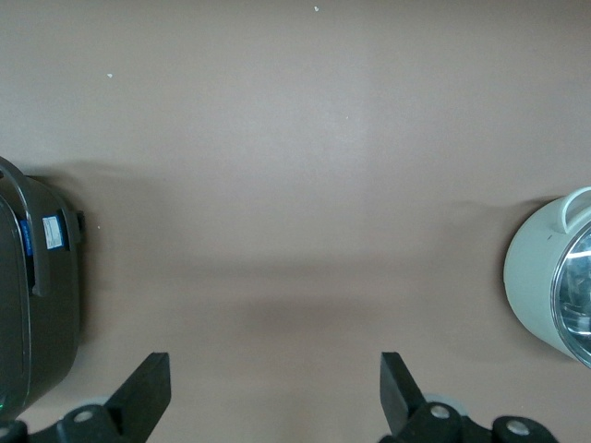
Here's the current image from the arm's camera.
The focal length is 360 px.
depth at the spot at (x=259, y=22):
55 centimeters
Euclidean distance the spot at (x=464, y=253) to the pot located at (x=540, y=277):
12 centimeters
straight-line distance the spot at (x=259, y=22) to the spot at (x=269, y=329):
49 centimeters
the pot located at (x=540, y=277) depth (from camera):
48 centimeters
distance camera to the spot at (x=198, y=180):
58 centimeters
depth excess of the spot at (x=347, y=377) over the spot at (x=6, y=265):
16 centimeters
